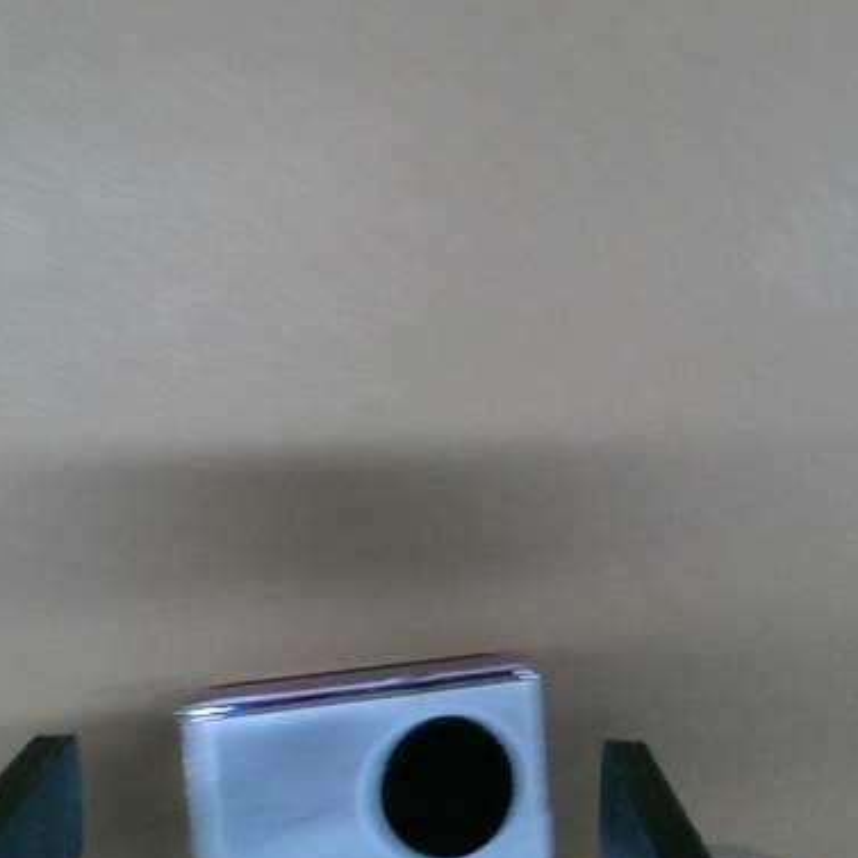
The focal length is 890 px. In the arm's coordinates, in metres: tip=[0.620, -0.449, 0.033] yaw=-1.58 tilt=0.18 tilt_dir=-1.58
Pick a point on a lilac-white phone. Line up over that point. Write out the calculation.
Lilac-white phone: at (326, 829)
Going straight down, the gripper lands at: (337, 735)
Offset right in the image ~ -0.003 m
Offset up in the image ~ -0.019 m
Image right, in the arm's axes = (cos(yaw), sin(yaw)) = (cos(-1.58), sin(-1.58)) = (-0.009, -1.000)
Image up, in the arm's axes = (-sin(yaw), cos(yaw)) = (1.000, -0.009)
Move = offset right * image right + offset up * image up = -0.003 * (-0.009, -1.000) + (-0.019) * (1.000, -0.009) = (-0.019, 0.003) m
New position = tip + move = (0.620, -0.449) + (-0.019, 0.003) = (0.601, -0.446) m
Length of the move = sqrt((-0.019)**2 + 0.003**2) = 0.019 m
Lined up to begin with (within 0.02 m)? 0.019 < 0.02, so yes
